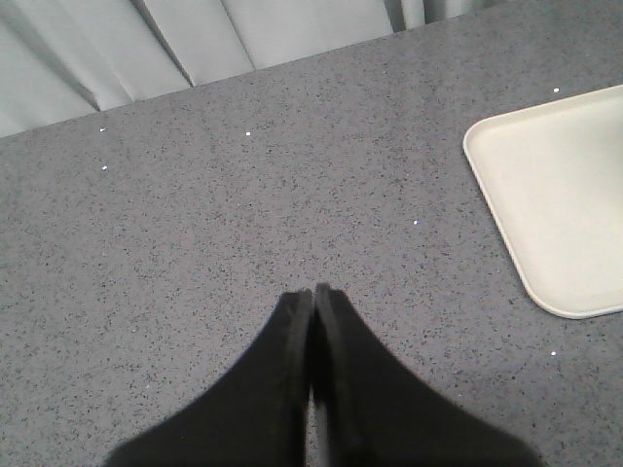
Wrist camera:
Q1. What is the direct line distance between point column 8, row 305 and point column 505, row 224? (in centimetres)
A1. 50.5

Q2. Is point column 8, row 305 less than 99 cm out from the lens?
A2. Yep

Q3. Which of these two is further from the camera: point column 327, row 300, point column 505, row 224?
A3. point column 505, row 224

Q4. Which lies at a shorter distance from the camera: point column 44, row 322 or point column 35, row 240?
A4. point column 44, row 322

Q5. I'd like the distance from the camera to point column 77, row 279. (in centimetres)
A5. 50.5

Q6. How far is point column 167, row 137 from me, looking through this camera? (in centimetres)
A6. 60.8

